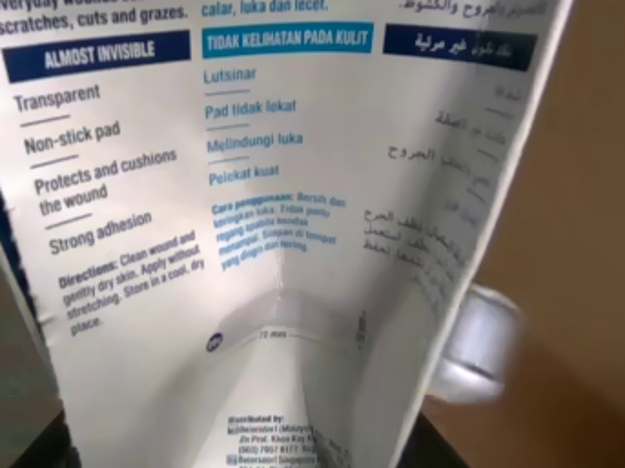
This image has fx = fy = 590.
Query: How far is pixel column 465, row 423 from me, looking through this camera, in centimetres? Number only.
Result: 77.8
Query: What distance separates pixel column 487, row 306 from pixel column 602, row 31, in centimetres? Number only.
Result: 49.3
Query: From where this photo was taken, how far away is pixel column 378, row 457, in centimetres? Number only.
Result: 7.3
Query: Judging from the image, how far is pixel column 465, row 423 from pixel column 584, row 61, in centimetres? Number only.
Result: 47.4
